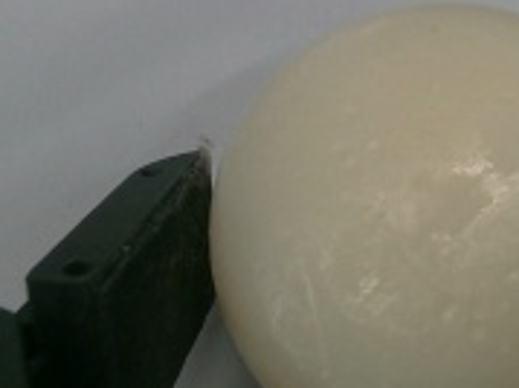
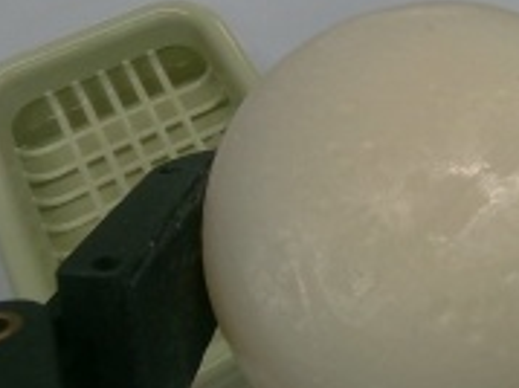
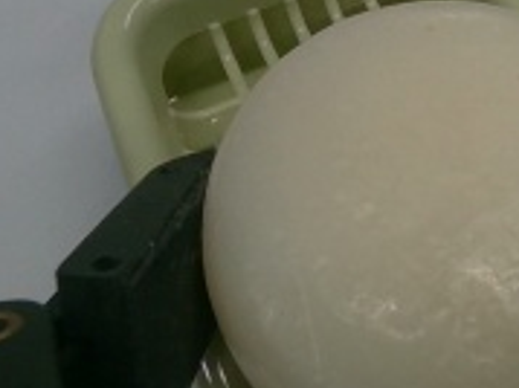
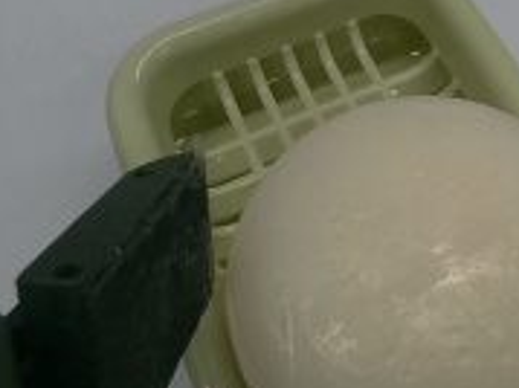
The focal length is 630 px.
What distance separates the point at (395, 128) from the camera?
about 10.7 centimeters
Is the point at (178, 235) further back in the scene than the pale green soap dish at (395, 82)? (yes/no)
no
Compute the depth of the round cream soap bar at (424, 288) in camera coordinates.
about 9.2 centimeters
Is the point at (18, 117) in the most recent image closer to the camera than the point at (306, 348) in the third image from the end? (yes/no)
no
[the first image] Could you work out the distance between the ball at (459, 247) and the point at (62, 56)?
about 9.6 centimeters
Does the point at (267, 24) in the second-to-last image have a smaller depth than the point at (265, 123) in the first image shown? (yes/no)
no
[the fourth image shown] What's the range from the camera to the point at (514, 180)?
about 9.8 centimeters
